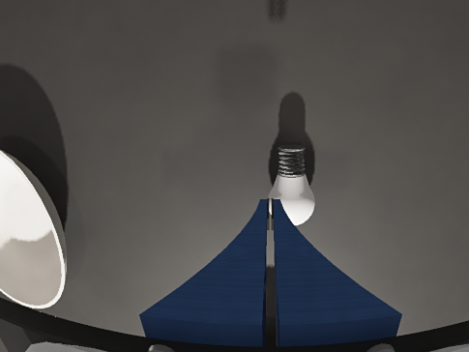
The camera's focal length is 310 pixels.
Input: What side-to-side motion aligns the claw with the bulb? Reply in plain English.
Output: Should be 1.4 centimeters right.
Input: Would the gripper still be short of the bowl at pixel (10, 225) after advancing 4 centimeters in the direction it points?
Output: Yes
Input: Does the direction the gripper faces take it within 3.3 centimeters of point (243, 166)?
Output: Yes
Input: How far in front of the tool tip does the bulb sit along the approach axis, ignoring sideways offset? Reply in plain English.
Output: 3.9 centimeters along the approach axis.
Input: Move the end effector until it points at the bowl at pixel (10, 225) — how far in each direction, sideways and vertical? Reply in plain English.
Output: The offset is 24.9 centimeters left and 6.1 centimeters down.
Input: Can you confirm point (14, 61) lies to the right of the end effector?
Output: No
